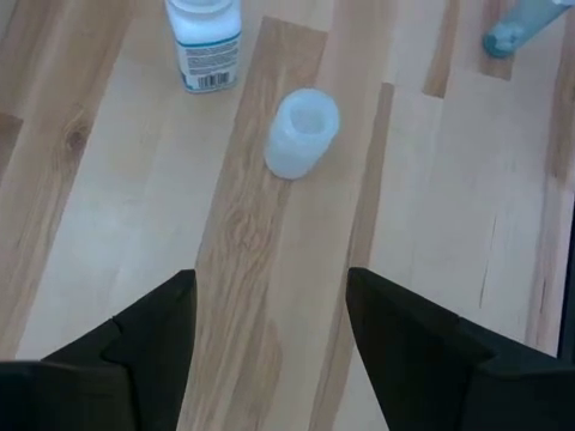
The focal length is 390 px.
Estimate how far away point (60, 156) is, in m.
0.247
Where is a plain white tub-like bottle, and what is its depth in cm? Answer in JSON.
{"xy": [302, 132], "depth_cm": 19.4}
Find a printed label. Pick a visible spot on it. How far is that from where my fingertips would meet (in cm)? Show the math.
Where the fingertips would meet: pixel (272, 287), depth ≈ 11.0 cm
Printed label: pixel (206, 49), depth ≈ 21.0 cm
Forward = object depth - fingertip depth = 21.0 - 11.0 = 10.0 cm
Right of the fingertips ≈ -2.6 cm
Down from the fingertips ≈ -11.1 cm
Straight-line distance = √(forward² + right² + down²) = √(10.0² + (-2.6)² + (-11.1)²) = 15.2 cm
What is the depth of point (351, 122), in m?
0.259
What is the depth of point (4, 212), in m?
0.241
